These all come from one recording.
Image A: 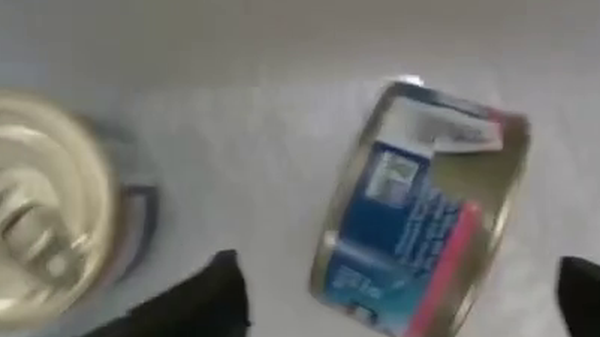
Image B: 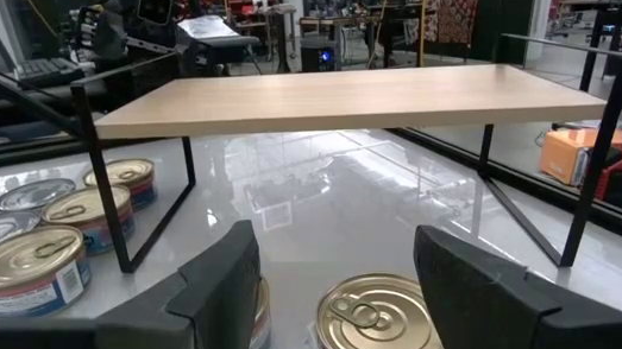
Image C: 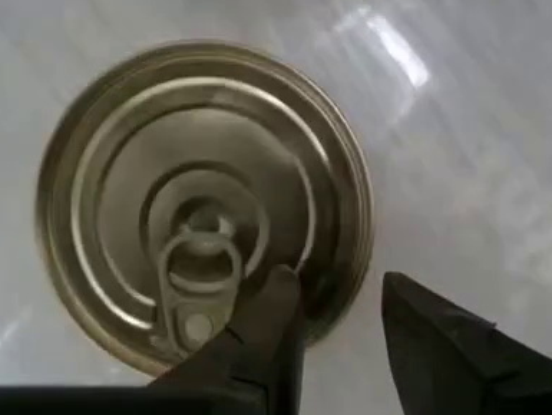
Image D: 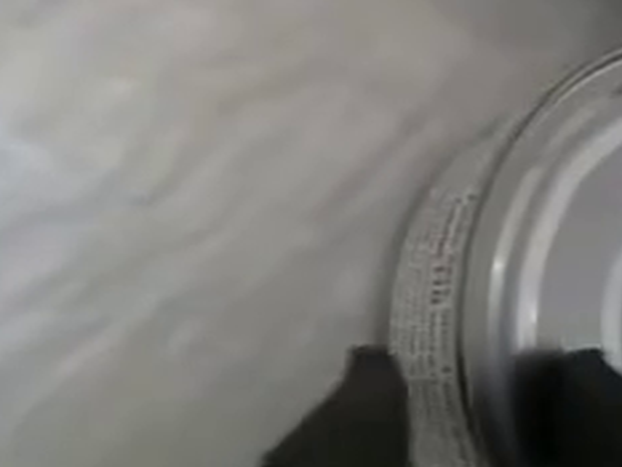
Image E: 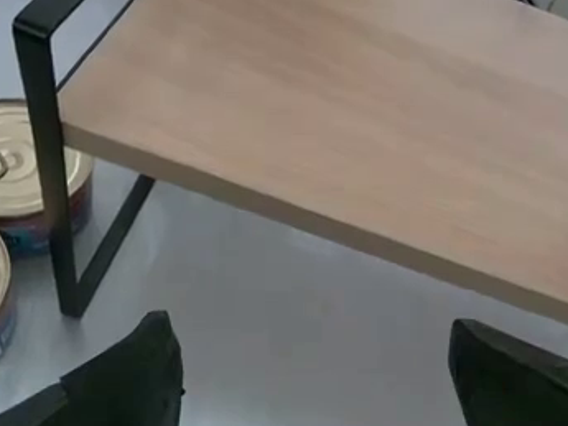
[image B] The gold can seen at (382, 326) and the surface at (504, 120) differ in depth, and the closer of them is the gold can seen at (382, 326).
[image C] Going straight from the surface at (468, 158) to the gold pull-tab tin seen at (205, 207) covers 90 millimetres.
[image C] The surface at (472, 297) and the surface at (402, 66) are 83 millimetres apart.
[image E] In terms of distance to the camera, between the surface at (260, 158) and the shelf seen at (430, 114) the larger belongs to the shelf seen at (430, 114).
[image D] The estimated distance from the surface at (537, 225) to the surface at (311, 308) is 35 millimetres.
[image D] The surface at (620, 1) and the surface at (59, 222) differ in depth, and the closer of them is the surface at (59, 222).
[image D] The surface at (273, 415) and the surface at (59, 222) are 40 millimetres apart.
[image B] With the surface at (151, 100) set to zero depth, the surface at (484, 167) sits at 151 millimetres.
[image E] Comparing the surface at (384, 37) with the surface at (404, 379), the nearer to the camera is the surface at (384, 37).
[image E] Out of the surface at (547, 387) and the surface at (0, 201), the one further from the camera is the surface at (0, 201).
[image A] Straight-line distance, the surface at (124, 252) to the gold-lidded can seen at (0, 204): 44 millimetres.
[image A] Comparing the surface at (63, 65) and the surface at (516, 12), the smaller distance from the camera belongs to the surface at (516, 12).
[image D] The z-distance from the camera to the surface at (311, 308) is 126 millimetres.
